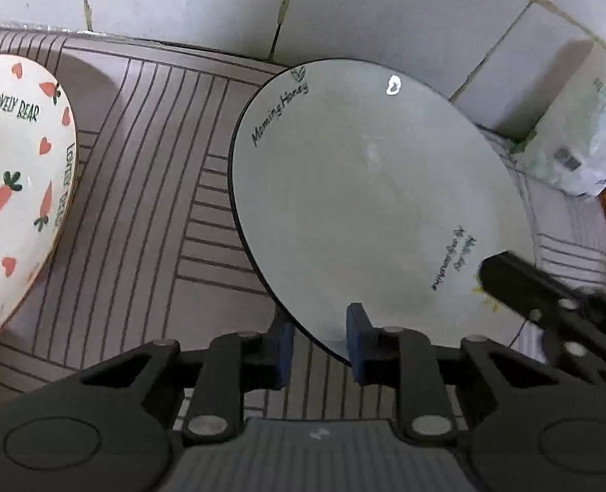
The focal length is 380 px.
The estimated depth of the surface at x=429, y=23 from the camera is 9 inches.
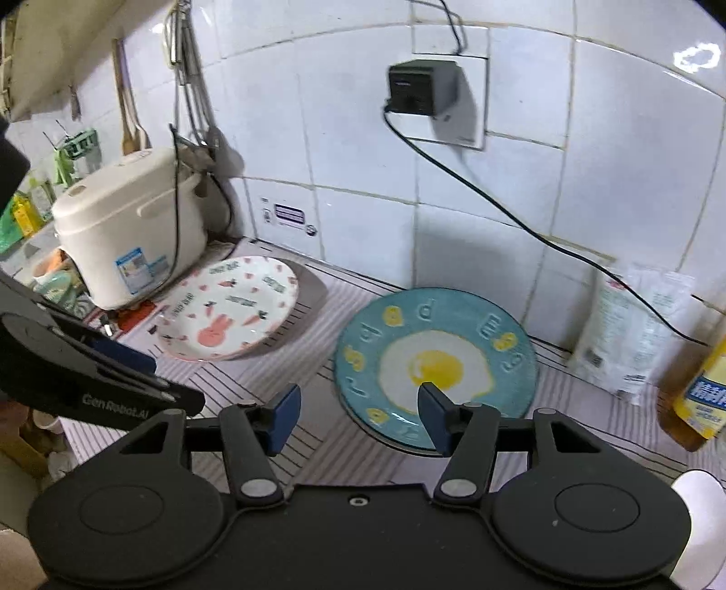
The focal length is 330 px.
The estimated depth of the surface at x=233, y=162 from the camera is 19 inches.
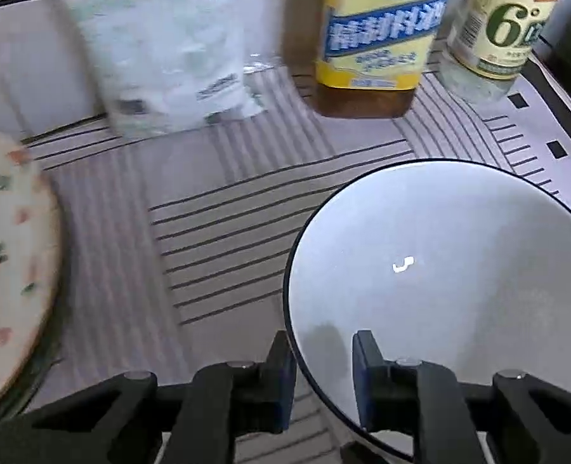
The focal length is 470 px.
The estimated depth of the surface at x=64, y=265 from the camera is 9 inches.
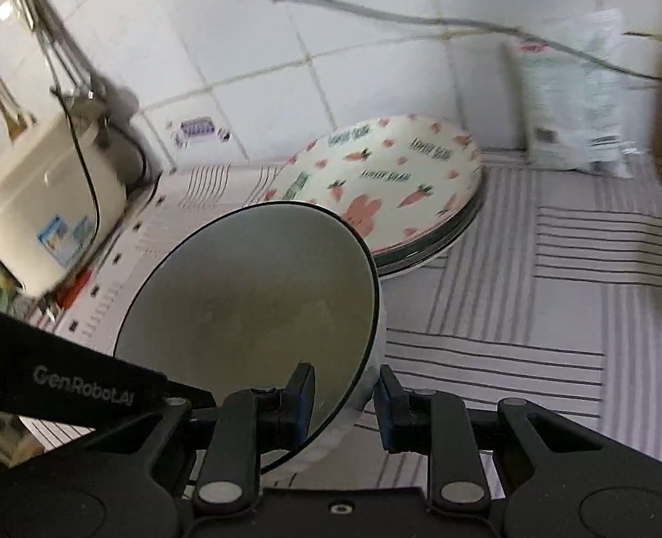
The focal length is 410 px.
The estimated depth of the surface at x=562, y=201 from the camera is 13 inches.
